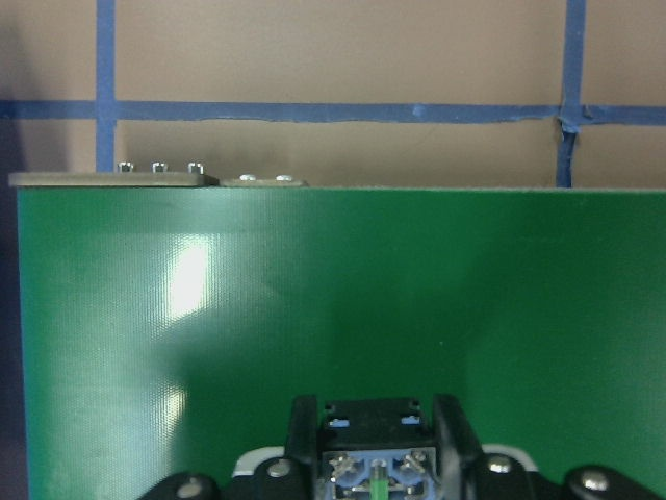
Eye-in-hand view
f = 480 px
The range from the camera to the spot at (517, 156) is 250 millimeters.
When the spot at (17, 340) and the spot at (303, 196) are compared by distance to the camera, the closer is the spot at (303, 196).
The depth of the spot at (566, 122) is 248 millimeters.
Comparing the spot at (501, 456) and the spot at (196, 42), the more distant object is the spot at (196, 42).
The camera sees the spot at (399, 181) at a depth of 251 millimeters.
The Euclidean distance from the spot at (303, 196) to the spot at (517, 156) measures 128 millimeters.
